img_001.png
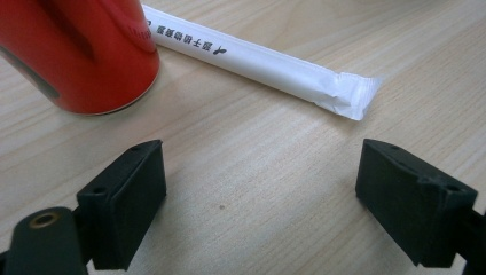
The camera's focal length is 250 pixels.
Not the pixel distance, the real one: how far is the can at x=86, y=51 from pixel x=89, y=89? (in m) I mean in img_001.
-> 0.018 meters
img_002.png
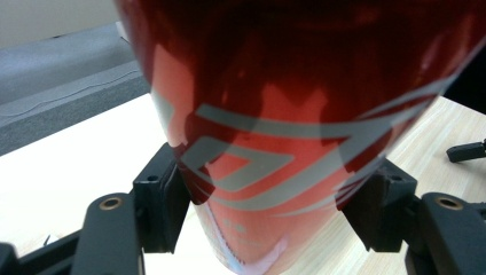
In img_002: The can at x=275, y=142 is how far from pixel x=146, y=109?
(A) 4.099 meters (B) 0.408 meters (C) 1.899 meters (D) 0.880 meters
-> (B)
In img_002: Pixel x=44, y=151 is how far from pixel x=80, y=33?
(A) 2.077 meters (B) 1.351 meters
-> (A)
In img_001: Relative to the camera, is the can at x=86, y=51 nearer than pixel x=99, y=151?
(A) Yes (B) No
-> (A)
